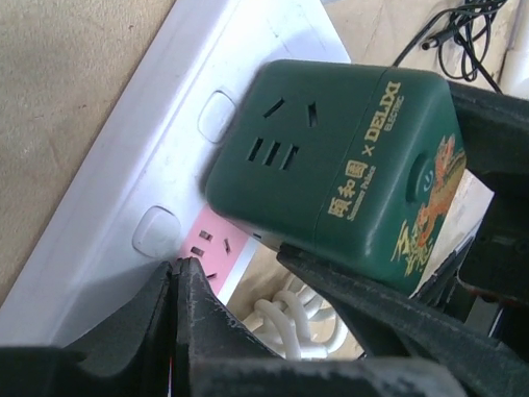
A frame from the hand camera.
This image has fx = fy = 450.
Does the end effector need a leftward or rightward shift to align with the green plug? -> Right.
